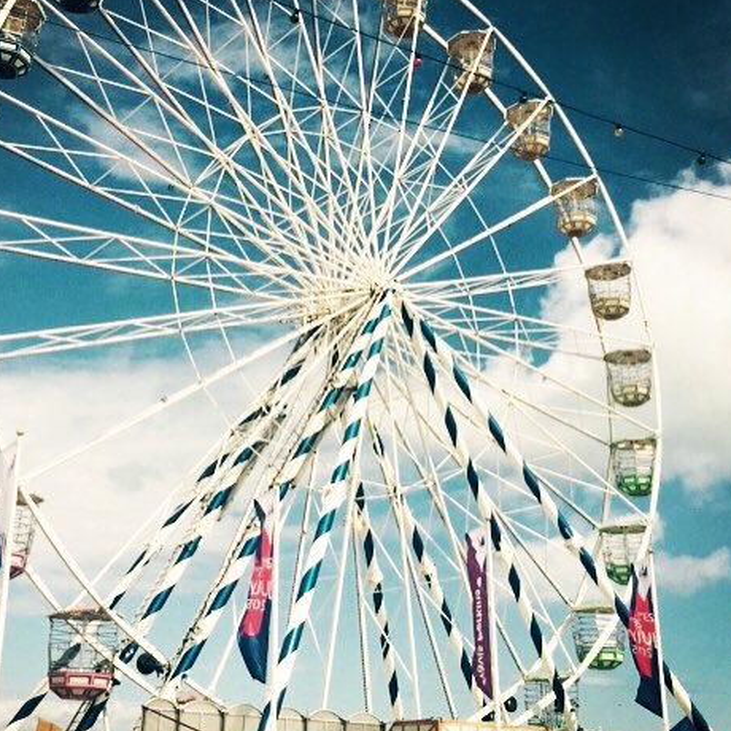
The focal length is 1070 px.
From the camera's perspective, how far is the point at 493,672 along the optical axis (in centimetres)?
1742

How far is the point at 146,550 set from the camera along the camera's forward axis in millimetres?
23234

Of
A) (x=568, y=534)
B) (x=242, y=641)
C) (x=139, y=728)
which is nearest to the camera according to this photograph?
(x=242, y=641)

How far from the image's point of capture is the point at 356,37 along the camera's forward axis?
1037 inches

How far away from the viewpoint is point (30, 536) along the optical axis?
1912 cm

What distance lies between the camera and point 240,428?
24.2 metres

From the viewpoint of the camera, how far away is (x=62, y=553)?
18906mm

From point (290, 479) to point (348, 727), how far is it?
5142 mm

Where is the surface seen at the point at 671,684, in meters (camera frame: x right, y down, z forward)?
(6.11, 6.38, 21.51)

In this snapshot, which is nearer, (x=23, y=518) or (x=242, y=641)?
(x=242, y=641)

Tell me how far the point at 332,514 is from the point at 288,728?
406 cm

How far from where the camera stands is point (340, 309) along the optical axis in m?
25.0

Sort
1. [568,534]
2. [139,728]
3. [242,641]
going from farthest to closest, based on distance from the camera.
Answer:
1. [568,534]
2. [139,728]
3. [242,641]

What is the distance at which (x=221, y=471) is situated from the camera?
23358 millimetres

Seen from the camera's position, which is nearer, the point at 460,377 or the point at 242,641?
the point at 242,641

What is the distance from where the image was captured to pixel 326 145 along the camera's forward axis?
25325mm

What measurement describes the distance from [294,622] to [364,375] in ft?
19.8

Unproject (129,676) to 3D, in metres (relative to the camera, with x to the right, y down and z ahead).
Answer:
(-4.52, 5.95, 20.17)

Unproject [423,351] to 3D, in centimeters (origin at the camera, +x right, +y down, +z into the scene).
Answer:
(131, -30, 2431)

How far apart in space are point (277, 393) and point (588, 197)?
36.7 feet

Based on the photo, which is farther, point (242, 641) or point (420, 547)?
point (420, 547)

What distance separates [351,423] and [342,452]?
0.71 meters

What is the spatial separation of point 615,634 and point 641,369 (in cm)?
708
